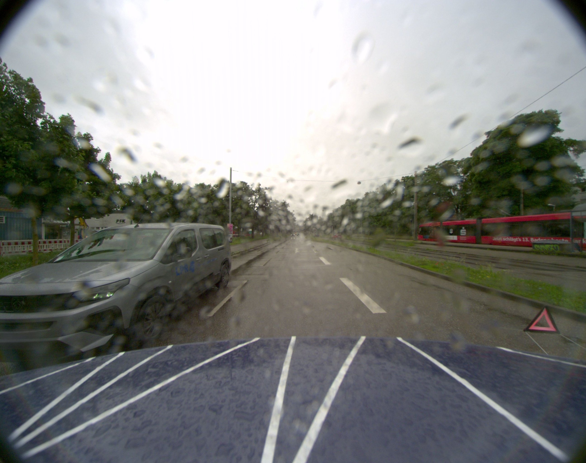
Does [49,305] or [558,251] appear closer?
[49,305]

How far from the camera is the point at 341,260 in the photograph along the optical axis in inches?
458

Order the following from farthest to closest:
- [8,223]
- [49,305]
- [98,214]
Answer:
[8,223], [98,214], [49,305]

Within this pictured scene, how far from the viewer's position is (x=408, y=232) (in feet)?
191

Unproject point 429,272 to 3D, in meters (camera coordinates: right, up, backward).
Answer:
(4.83, -1.39, -7.37)

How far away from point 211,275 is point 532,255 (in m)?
20.7

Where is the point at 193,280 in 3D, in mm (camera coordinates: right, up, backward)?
(-2005, -923, -4094)

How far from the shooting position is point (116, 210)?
56.7ft

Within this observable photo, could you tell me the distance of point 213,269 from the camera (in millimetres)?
4994

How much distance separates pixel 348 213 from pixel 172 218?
125 feet

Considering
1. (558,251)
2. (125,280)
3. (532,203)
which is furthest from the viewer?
(532,203)

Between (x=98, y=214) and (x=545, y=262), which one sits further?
(x=98, y=214)

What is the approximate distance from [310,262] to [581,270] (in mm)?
12725

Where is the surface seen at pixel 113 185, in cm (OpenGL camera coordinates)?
(-1415, 373, -1608)

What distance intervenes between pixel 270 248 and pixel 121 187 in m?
14.8

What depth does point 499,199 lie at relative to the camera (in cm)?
3082

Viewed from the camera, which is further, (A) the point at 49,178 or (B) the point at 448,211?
(B) the point at 448,211

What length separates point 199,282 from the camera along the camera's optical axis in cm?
424

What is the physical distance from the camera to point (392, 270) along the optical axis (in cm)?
855

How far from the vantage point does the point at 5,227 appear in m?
22.8

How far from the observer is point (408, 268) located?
8486 mm

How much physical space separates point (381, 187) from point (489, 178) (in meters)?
42.1

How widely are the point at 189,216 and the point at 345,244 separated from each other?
1564cm
